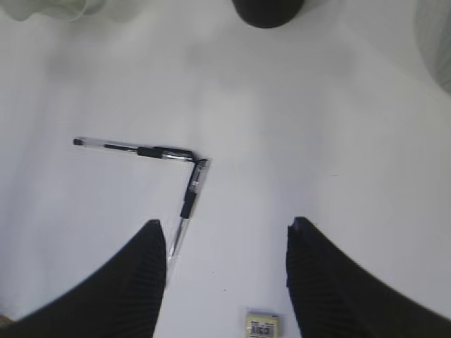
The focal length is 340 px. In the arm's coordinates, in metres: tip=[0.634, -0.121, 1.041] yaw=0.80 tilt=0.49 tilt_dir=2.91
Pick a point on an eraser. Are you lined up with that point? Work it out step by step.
Eraser: pixel (262, 326)
Going straight down, the gripper lands at: (282, 177)
Offset right in the image ≈ -0.018 m
Offset up in the image ≈ -0.146 m
Image right, in the arm's axes = (cos(yaw), sin(yaw)) = (cos(0.80), sin(0.80)) = (0.697, 0.717)
Image up, in the arm's axes = (-sin(yaw), cos(yaw)) = (-0.717, 0.697)
Move = offset right · image right + offset up · image up = -0.018 · (0.697, 0.717) + (-0.146) · (-0.717, 0.697) = (0.092, -0.115) m
New position = tip + move = (0.634, -0.121) + (0.092, -0.115) = (0.726, -0.236) m
Length of the move = √(0.092² + (-0.115)²) = 0.147 m
Lined up (within 0.02 m)? 0.147 ≥ 0.02, so no
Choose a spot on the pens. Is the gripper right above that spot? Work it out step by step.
Pens: pixel (134, 149)
Going straight down, the gripper lands at: (282, 177)
Offset right in the image ≈ -0.169 m
Offset up in the image ≈ 0.030 m
Image right, in the arm's axes = (cos(yaw), sin(yaw)) = (cos(0.80), sin(0.80)) = (0.697, 0.717)
Image up, in the arm's axes = (-sin(yaw), cos(yaw)) = (-0.717, 0.697)
Move = offset right · image right + offset up · image up = -0.169 · (0.697, 0.717) + 0.030 · (-0.717, 0.697) = (-0.139, -0.100) m
New position = tip + move = (0.634, -0.121) + (-0.139, -0.100) = (0.495, -0.221) m
Length of the move = √((-0.139)² + (-0.100)²) = 0.171 m
Lined up (within 0.02 m)? 0.171 ≥ 0.02, so no
